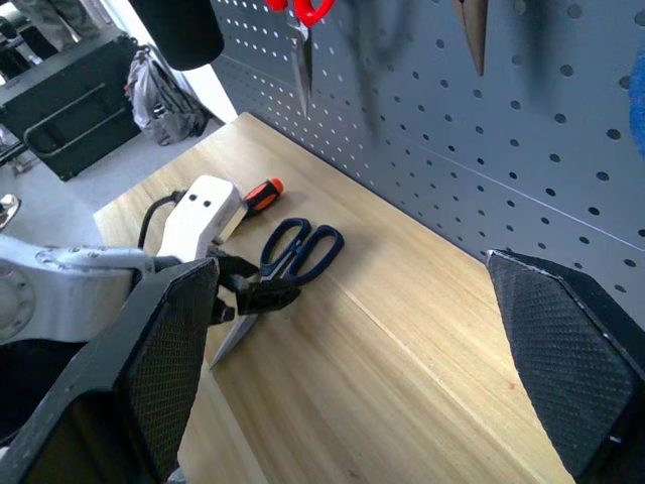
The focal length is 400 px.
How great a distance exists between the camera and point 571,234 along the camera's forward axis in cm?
23.5

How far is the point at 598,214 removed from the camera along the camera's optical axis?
211mm

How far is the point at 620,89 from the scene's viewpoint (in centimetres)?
16.1

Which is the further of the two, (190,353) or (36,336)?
(36,336)

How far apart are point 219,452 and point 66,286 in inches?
6.84

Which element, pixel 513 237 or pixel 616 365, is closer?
pixel 616 365

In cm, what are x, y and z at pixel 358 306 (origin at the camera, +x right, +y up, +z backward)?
(3.6, -5.7, -35.4)

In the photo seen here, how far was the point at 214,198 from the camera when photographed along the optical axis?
31.2cm

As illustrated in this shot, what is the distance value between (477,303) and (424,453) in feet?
0.40

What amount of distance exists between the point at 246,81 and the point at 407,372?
0.45 metres

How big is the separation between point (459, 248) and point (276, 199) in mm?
229

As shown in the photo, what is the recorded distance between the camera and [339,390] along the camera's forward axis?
12.23 inches

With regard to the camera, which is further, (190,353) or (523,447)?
(523,447)

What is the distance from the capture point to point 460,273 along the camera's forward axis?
342 millimetres

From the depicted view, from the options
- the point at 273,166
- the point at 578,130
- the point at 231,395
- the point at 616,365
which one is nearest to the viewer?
the point at 616,365

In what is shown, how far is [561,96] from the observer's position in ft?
0.60

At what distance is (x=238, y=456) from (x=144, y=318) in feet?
0.92

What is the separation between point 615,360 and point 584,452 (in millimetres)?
20

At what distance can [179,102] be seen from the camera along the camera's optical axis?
6.119 feet

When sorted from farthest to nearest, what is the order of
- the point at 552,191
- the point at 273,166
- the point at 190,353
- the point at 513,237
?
the point at 273,166 > the point at 513,237 > the point at 552,191 > the point at 190,353

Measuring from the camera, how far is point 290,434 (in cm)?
30.2

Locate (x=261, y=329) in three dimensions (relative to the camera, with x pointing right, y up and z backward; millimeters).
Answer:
(-53, -81, -372)

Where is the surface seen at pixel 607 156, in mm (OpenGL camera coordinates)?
(136, 40, -185)
